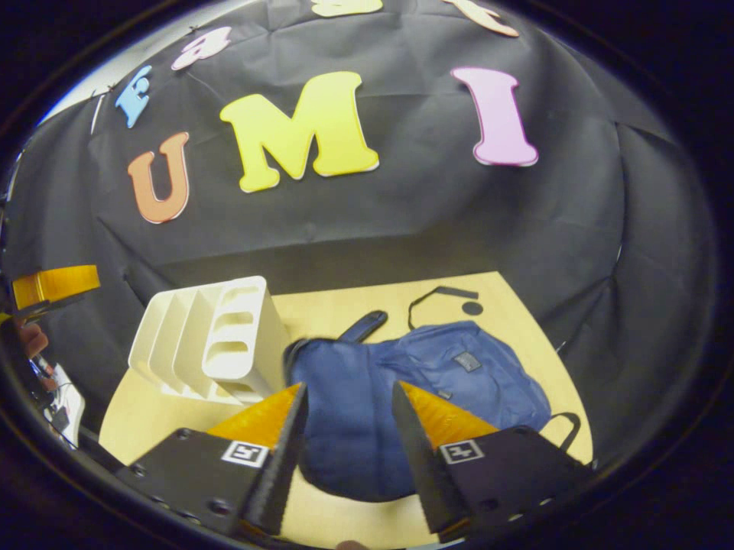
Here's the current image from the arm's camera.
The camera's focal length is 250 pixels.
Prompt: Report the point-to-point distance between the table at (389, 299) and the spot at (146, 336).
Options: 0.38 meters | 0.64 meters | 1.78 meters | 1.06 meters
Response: 0.64 meters

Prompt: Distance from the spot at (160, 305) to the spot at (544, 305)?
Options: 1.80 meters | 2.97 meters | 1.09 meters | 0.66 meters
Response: 1.09 meters

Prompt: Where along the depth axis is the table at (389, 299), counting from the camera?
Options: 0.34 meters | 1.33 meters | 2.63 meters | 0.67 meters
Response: 0.67 meters

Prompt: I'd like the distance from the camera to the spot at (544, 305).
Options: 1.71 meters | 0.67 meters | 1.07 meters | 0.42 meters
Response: 0.67 meters

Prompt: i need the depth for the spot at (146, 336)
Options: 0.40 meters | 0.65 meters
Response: 0.40 meters

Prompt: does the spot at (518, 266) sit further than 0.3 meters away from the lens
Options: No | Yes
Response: Yes

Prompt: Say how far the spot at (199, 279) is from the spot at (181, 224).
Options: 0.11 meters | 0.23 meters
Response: 0.23 meters

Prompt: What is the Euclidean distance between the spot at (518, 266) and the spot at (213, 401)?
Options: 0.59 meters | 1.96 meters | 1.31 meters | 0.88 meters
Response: 0.88 meters

